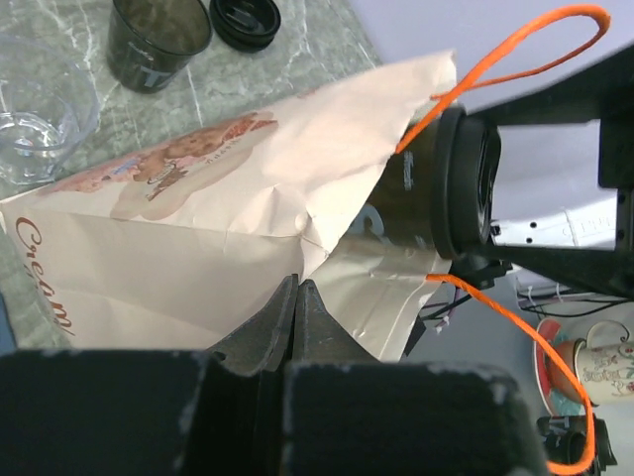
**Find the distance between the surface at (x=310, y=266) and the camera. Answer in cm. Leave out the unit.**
15.0

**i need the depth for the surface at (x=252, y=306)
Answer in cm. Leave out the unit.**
16.9

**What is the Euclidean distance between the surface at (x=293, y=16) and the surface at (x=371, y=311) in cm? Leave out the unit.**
53.4

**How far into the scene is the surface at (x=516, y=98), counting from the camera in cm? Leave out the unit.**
20.2

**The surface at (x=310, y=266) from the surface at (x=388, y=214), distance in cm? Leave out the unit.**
8.2

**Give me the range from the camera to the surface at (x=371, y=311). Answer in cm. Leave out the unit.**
24.8

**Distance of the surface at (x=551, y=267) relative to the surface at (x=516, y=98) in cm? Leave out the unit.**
8.9

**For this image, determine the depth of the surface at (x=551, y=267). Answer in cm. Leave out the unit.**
19.0

